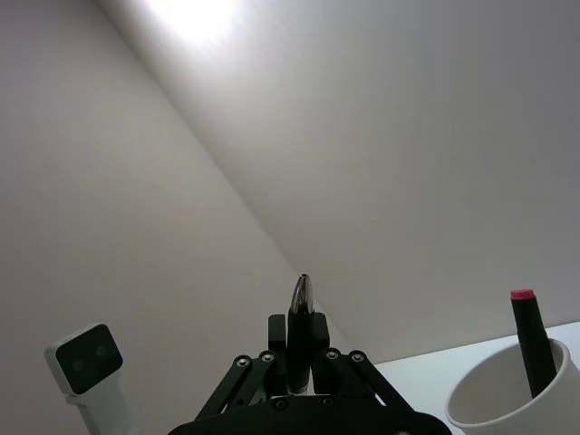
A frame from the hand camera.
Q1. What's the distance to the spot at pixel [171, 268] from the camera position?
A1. The range from the camera to the spot at pixel [171, 268] is 90.9 cm.

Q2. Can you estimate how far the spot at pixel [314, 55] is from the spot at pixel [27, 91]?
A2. The Euclidean distance from the spot at pixel [27, 91] to the spot at pixel [314, 55] measures 74.8 cm.

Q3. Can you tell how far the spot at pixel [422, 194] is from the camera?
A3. Relative to the camera, the spot at pixel [422, 194] sits at a depth of 58.2 cm.

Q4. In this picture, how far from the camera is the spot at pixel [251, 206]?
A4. The camera is separated from the spot at pixel [251, 206] by 107.7 cm.

